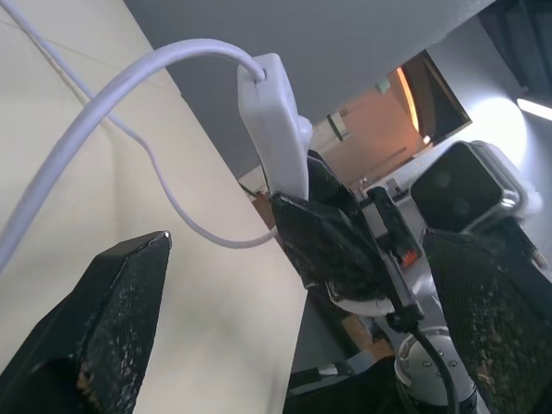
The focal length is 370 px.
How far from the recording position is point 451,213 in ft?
0.612

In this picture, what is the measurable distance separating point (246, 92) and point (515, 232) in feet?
0.466

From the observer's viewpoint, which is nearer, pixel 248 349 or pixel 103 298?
pixel 103 298

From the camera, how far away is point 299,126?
0.117 meters

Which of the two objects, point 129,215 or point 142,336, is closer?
point 142,336

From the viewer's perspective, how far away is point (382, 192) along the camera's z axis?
0.195 m

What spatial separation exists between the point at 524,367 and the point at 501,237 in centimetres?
12.8

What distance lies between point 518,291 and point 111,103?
0.306 feet

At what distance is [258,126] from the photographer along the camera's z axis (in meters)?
0.111

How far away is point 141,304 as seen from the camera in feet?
0.258

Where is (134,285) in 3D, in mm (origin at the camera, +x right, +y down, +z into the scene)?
(-29, 16, 74)

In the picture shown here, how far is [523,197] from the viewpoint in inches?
6.58

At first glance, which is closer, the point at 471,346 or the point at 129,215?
the point at 471,346

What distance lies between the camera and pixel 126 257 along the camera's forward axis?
0.072m

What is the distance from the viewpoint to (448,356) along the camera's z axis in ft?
0.800

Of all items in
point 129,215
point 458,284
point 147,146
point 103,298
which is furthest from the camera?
point 147,146

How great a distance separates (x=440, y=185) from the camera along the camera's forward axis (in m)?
0.194

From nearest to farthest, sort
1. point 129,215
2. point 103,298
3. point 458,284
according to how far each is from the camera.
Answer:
1. point 103,298
2. point 458,284
3. point 129,215

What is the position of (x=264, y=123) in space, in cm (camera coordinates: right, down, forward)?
(-0.4, -2.5, 11.1)

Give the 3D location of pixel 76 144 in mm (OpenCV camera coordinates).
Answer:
(-48, -15, 87)

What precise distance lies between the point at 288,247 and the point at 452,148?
0.363ft

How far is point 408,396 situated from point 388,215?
0.179 meters
